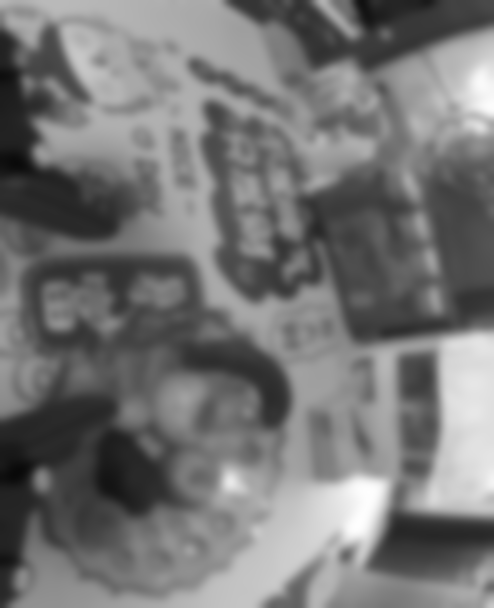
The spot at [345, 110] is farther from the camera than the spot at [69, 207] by 59.1 cm.
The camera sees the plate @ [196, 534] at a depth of 31.1 cm.
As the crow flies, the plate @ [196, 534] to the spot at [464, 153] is 82.5 cm.
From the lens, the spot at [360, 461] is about 52.2 cm away.
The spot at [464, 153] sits 61.2 cm from the camera.
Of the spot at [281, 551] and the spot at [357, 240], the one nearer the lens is the spot at [281, 551].
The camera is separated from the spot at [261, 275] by 50.4 cm.
